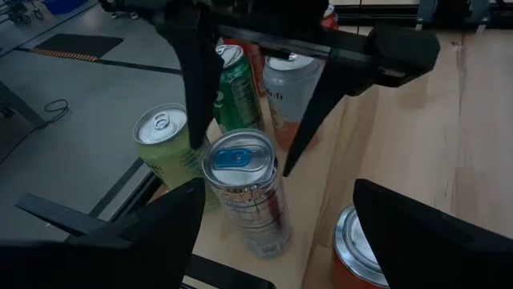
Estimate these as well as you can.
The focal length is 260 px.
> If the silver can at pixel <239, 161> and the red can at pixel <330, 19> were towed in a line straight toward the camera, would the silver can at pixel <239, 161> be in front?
yes
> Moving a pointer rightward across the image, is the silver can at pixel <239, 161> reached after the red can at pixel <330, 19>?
no
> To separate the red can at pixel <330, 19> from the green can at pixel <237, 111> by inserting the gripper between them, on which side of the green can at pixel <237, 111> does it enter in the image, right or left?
right
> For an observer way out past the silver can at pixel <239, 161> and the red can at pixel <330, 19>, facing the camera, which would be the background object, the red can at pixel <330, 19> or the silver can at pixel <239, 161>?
the silver can
